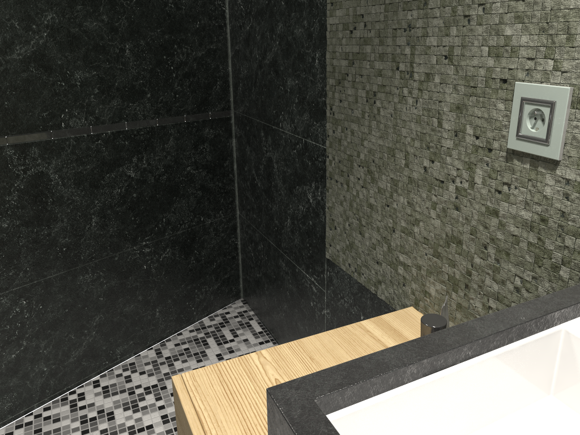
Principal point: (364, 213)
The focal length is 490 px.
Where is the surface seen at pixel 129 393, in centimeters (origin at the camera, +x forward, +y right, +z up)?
(207, -98, -75)

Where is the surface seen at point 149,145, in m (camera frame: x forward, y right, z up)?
(2.16, -0.94, 0.30)

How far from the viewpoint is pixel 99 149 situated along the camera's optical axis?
6.49 feet

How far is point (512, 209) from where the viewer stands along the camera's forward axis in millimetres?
1013

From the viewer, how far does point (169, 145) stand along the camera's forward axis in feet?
7.38

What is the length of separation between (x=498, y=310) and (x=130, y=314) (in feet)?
5.91

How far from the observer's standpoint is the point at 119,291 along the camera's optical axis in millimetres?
2181

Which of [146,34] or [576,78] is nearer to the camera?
[576,78]

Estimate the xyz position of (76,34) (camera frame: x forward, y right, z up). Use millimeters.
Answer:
(1816, -1054, 659)

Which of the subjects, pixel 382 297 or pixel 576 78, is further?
pixel 382 297

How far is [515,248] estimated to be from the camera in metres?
1.02

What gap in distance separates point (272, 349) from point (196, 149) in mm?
1493

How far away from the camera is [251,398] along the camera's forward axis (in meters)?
1.00

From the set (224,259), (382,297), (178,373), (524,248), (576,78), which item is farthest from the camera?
(224,259)

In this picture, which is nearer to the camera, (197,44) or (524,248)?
(524,248)

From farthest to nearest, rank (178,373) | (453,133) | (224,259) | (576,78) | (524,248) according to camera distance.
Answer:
(224,259) → (178,373) → (453,133) → (524,248) → (576,78)

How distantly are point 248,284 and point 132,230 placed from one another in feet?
2.45

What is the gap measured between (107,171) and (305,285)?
929 millimetres

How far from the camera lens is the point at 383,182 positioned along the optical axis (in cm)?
141

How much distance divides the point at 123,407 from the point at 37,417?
0.31 metres

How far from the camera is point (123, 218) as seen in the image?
6.97ft

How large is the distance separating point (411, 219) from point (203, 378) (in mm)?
637

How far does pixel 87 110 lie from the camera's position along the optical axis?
75.0 inches
